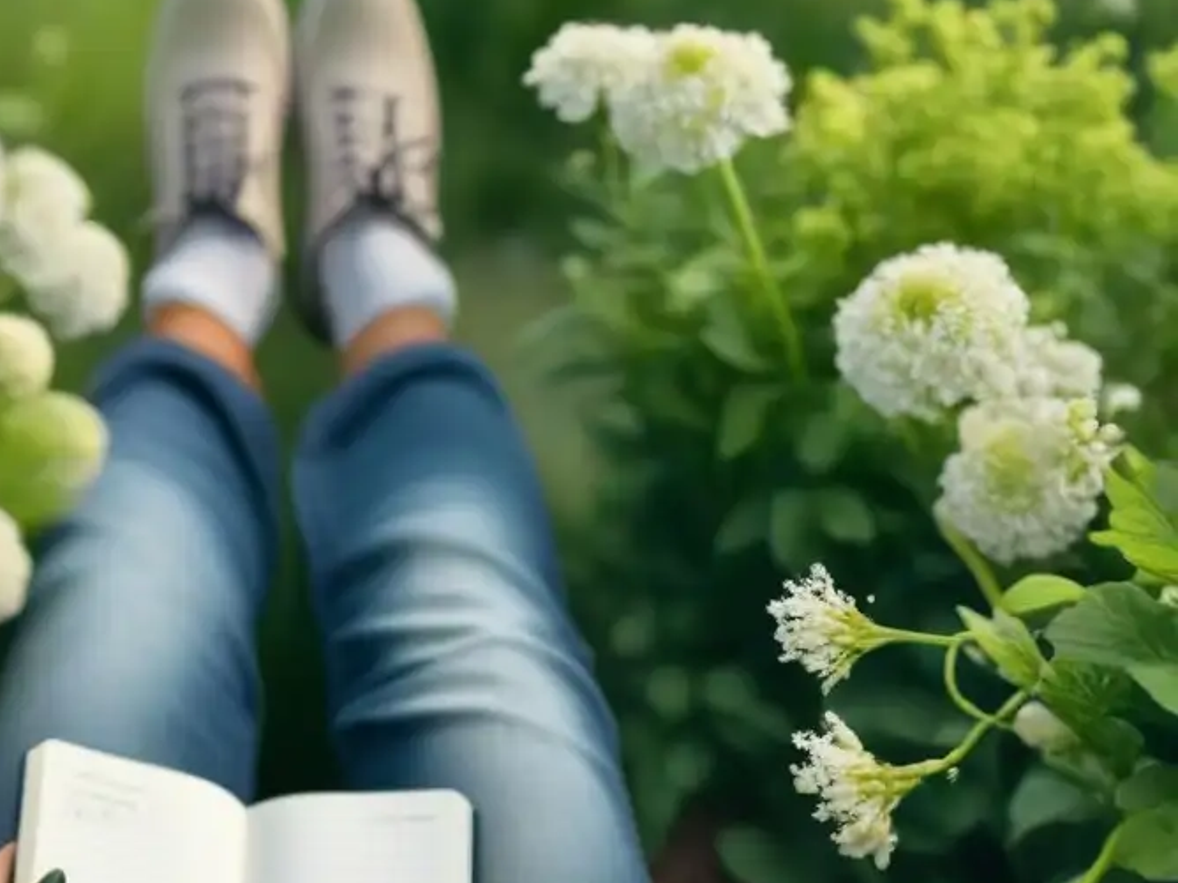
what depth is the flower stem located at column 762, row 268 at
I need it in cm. It's roughly 178.6 cm from the lens.
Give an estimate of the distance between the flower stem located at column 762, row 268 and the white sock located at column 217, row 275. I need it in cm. I get 49.9 cm.
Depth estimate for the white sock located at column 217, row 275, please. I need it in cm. Its depth is about 213.6 cm.
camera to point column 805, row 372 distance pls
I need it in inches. Somewhere near 72.0 in.
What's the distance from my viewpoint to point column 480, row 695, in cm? That's 170.1 cm.
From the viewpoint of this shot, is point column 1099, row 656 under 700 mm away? Nope.
